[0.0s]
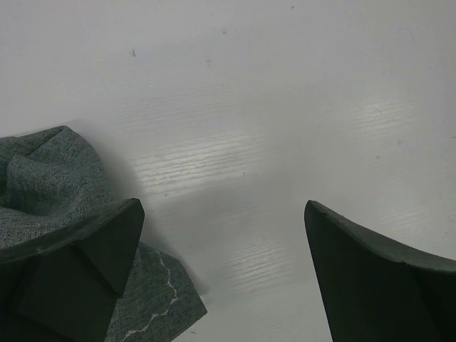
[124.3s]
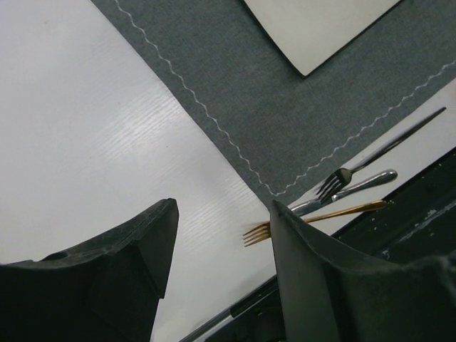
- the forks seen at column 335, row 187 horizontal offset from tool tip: Right: 15 cm.
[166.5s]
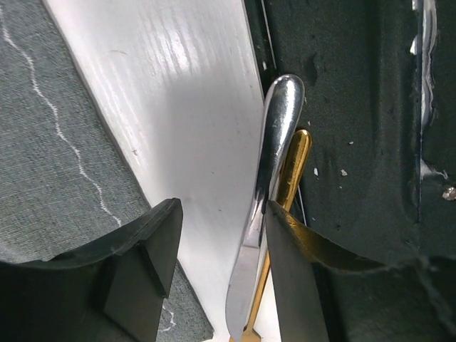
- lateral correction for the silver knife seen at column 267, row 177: Right: 2 cm.
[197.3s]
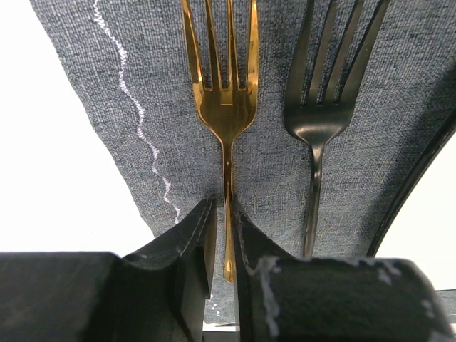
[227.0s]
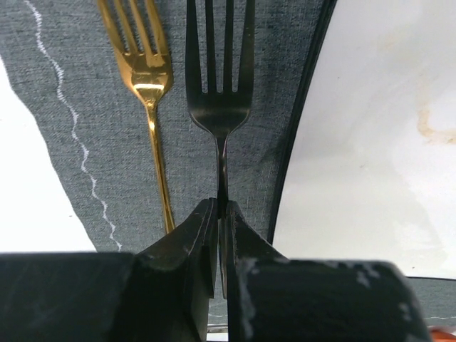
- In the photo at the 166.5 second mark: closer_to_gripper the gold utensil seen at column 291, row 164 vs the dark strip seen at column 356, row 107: The gold utensil.
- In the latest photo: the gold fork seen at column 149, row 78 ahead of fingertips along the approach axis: 3 cm.
